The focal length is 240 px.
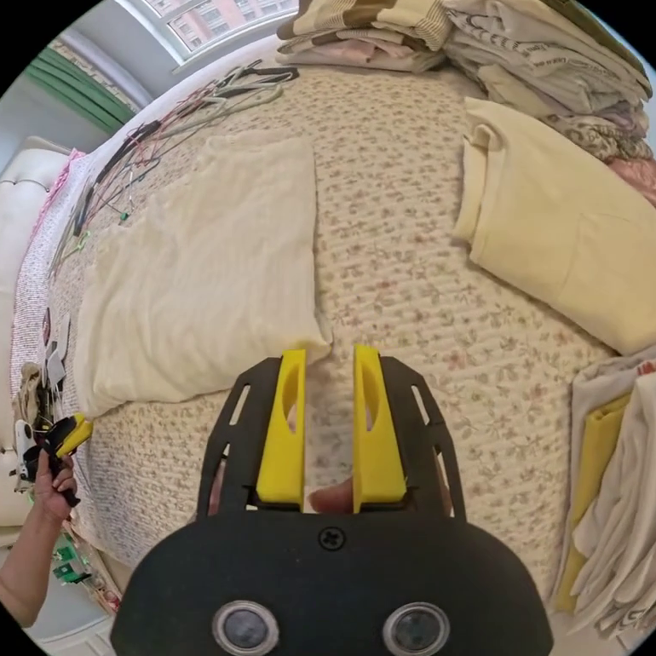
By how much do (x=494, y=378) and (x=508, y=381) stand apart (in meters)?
0.015

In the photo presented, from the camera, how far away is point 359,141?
0.296 metres

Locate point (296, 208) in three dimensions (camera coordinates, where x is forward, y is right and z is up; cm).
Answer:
(29.0, -4.2, 15.6)

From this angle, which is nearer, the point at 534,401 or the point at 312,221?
the point at 534,401

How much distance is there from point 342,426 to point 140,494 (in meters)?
0.413

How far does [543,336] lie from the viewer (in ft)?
0.591

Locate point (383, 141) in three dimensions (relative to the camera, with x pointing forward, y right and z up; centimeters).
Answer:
(28.6, 7.9, 27.4)

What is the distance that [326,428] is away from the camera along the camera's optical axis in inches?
8.74

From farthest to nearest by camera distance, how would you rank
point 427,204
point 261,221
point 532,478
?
1. point 261,221
2. point 427,204
3. point 532,478

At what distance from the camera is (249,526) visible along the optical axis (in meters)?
0.042

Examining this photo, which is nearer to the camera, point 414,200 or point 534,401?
point 534,401

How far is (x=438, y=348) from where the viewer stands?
20.9 centimetres

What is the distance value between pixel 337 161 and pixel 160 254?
0.318 meters

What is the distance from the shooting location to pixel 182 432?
0.889 feet

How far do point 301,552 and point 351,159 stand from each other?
1.258 feet

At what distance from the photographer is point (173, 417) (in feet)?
0.920

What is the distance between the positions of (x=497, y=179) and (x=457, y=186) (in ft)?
0.272

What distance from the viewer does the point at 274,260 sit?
0.269m

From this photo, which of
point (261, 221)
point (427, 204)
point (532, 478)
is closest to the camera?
point (532, 478)

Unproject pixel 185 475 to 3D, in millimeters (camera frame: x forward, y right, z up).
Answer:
(258, -204, -201)

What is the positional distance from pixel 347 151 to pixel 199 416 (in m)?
0.416

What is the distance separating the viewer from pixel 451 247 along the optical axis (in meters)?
0.226

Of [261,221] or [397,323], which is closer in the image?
[397,323]
